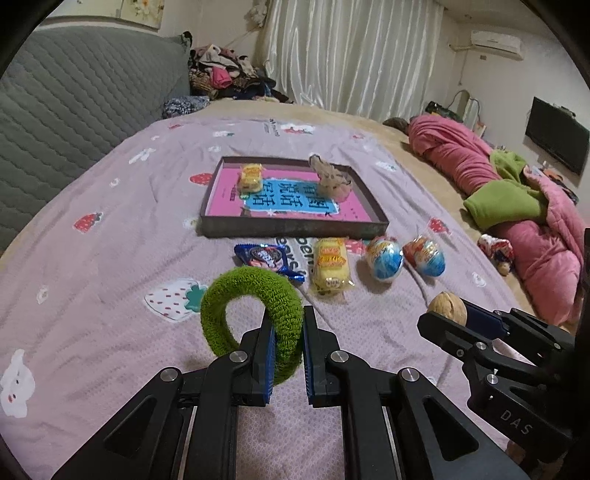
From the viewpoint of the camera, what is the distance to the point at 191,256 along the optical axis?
0.922ft

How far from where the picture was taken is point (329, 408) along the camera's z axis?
0.533ft

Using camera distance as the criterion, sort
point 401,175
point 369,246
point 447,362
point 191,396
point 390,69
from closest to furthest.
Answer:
1. point 191,396
2. point 447,362
3. point 369,246
4. point 401,175
5. point 390,69

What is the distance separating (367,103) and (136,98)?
8.436 ft

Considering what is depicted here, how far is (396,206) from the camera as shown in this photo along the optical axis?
0.464 m

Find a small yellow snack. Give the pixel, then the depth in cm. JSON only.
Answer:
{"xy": [251, 177], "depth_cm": 41.3}

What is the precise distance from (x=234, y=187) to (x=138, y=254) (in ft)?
0.759

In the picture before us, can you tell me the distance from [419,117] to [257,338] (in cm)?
119.8

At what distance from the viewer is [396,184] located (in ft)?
1.780

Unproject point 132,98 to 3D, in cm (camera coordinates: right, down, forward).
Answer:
(-69.4, -67.4, 63.9)

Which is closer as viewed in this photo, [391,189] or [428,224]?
[428,224]

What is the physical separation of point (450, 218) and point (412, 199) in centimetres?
12.7

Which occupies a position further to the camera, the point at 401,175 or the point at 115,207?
the point at 401,175

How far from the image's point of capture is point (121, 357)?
16.1 centimetres

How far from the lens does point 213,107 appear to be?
1.139 m

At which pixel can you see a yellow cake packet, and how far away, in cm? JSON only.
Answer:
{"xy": [328, 266], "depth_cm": 26.7}

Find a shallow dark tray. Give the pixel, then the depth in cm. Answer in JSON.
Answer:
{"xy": [295, 226], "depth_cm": 33.8}

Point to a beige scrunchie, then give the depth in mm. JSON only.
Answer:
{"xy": [332, 179], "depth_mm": 414}

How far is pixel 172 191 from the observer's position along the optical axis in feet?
1.273

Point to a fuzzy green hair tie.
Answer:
(243, 292)

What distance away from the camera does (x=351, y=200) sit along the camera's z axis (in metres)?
0.445

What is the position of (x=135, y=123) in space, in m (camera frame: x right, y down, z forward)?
(-0.687, -0.566, 0.704)

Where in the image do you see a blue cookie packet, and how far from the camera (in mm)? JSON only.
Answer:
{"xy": [267, 259], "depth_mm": 274}
